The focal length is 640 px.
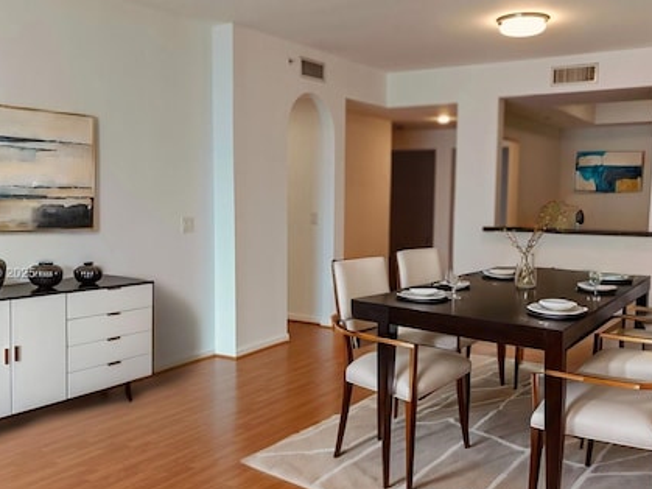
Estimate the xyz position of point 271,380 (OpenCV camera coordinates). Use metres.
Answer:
(-0.38, 0.96, 4.48)

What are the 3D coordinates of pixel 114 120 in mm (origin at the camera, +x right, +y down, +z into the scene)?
(-1426, -830, 4372)

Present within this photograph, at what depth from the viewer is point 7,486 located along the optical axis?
9.31 feet

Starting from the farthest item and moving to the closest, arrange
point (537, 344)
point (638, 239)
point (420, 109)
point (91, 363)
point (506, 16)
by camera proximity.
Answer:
point (420, 109) → point (638, 239) → point (506, 16) → point (91, 363) → point (537, 344)

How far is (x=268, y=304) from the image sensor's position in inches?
216

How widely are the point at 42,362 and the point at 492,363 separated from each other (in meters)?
3.20

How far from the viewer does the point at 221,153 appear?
201 inches

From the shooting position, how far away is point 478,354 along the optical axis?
17.4 feet

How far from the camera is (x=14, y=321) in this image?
11.1 ft

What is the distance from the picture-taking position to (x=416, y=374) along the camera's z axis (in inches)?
110

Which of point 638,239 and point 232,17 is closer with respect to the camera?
point 232,17

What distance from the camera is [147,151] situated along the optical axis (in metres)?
4.61

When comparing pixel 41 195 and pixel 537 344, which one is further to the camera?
pixel 41 195

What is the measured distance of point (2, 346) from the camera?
332 centimetres

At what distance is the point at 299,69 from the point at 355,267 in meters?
2.72

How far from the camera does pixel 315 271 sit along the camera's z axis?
646 centimetres

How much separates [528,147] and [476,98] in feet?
8.73

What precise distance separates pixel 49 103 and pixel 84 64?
0.39m

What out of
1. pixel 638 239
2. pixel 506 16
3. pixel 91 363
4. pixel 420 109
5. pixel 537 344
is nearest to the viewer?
pixel 537 344

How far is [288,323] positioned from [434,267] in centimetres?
255

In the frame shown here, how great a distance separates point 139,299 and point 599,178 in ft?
24.5

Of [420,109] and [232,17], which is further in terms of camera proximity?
[420,109]

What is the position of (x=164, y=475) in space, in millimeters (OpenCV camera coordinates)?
(-757, 1082, 2953)
